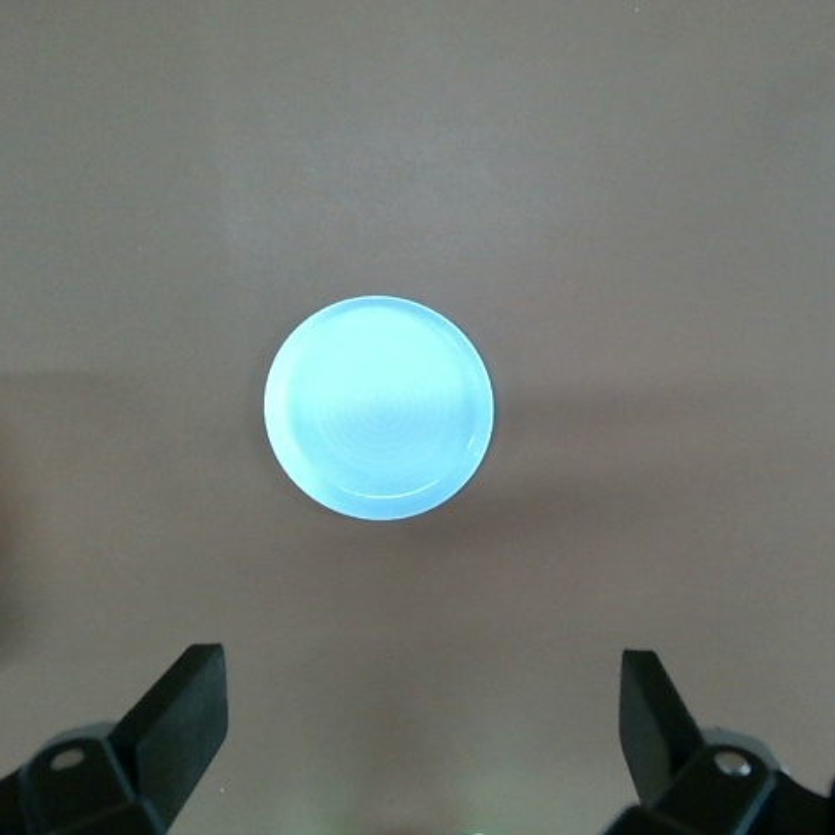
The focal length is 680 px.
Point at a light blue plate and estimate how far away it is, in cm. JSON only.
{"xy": [378, 392], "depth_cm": 55.3}
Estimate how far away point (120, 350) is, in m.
0.543
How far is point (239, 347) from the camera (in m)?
0.546
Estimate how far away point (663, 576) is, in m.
0.600
